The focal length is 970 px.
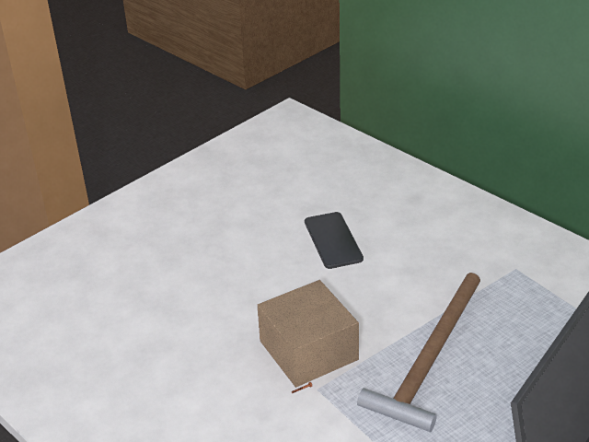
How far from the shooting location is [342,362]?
1445mm

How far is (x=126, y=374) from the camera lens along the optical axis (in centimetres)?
145.7

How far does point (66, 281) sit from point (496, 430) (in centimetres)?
74.7

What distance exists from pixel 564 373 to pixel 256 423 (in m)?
0.436

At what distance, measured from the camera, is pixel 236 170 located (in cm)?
187.5

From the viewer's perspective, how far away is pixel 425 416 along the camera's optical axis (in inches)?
52.51

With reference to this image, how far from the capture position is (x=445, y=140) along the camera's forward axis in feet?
6.744

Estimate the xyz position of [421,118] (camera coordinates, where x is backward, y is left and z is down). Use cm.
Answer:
(-207.9, -27.1, -22.0)

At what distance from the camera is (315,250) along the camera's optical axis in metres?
1.672

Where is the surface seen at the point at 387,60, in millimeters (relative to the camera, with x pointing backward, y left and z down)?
(-2071, -199, -343)

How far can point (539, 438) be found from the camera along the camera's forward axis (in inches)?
45.83

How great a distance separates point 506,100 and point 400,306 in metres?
0.553

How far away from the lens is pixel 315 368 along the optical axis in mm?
1421

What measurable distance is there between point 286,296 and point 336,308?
0.264ft

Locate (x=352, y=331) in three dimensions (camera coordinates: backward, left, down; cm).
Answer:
(-141.7, -8.4, 16.0)

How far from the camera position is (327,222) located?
1722 millimetres
